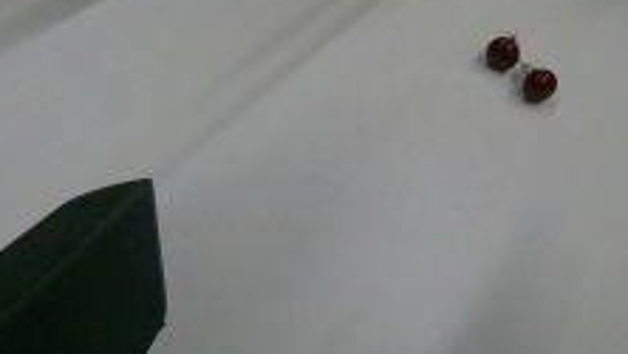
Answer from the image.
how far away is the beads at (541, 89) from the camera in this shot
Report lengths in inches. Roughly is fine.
Its depth is about 8 inches.
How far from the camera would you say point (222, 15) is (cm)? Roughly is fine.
It's roughly 21 centimetres from the lens.
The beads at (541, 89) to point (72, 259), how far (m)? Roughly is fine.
~0.16 metres
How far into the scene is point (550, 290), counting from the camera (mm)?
It's 156 millimetres away.
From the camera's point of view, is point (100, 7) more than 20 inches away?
Nope.
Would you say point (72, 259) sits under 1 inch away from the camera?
Nope.
